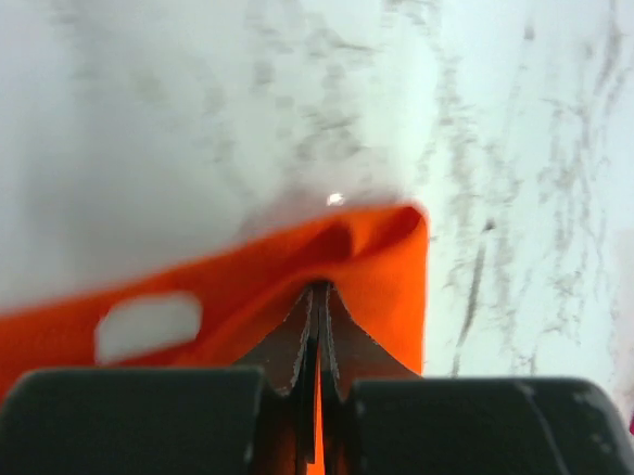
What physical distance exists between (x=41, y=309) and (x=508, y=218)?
190mm

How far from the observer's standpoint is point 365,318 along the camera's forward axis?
0.159m

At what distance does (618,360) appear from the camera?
33.3cm

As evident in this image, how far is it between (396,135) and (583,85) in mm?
121

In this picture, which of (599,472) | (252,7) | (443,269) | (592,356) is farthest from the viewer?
(592,356)

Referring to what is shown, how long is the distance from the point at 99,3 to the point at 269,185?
6.3 centimetres

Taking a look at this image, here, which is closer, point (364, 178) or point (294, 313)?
point (294, 313)

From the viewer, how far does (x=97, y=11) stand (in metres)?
0.098

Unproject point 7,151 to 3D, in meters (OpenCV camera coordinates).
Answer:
(-0.070, -0.020, 0.096)

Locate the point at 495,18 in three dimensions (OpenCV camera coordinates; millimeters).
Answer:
(69, -85, 163)

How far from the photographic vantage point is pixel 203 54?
112mm

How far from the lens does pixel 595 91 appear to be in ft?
0.699

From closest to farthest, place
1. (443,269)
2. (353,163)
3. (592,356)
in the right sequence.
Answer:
1. (353,163)
2. (443,269)
3. (592,356)

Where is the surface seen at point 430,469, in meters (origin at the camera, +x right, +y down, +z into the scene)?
(0.008, 0.016, 0.029)

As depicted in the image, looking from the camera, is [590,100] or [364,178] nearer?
[364,178]

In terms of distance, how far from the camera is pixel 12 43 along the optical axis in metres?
0.092

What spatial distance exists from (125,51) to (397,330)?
0.437 feet

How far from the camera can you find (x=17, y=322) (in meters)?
0.105

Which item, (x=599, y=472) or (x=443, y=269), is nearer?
(x=599, y=472)

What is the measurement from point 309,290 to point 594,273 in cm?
22.3

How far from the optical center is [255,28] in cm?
11.7

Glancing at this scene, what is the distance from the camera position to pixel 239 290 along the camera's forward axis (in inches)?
5.32

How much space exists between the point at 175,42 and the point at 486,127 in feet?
0.419
